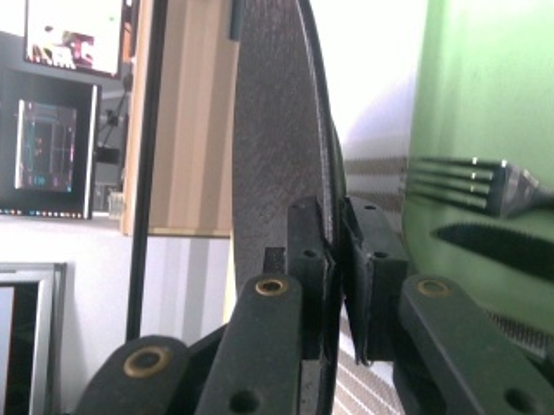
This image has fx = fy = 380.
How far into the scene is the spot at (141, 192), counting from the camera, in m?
1.169 m
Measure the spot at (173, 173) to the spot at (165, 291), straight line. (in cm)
45.1 cm
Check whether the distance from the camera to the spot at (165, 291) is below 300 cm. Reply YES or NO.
YES
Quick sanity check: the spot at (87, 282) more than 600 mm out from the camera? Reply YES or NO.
YES
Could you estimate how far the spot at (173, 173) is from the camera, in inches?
57.7 in
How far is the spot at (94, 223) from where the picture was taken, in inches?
60.9 in
